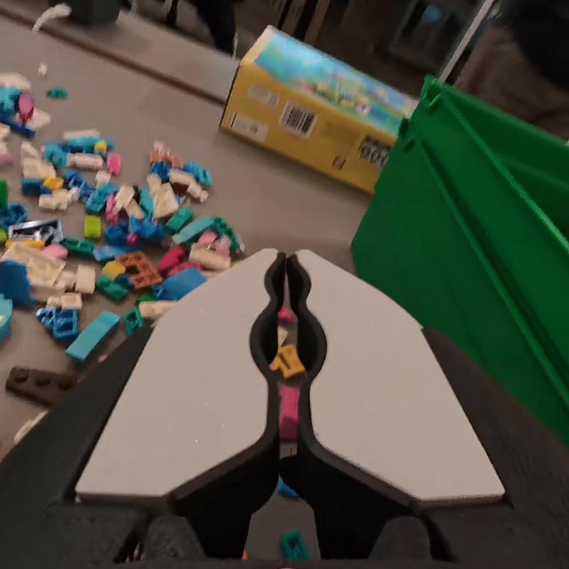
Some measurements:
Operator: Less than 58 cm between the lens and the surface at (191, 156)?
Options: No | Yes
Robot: Yes
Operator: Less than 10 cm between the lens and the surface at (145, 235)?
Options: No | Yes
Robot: No
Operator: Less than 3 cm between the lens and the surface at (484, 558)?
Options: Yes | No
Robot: No
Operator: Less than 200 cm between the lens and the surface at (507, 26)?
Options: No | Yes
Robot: Yes
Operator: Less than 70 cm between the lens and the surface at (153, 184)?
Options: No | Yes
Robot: Yes
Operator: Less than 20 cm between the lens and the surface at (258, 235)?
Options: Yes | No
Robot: No
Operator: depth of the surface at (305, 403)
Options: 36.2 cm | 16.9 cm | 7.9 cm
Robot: 7.9 cm
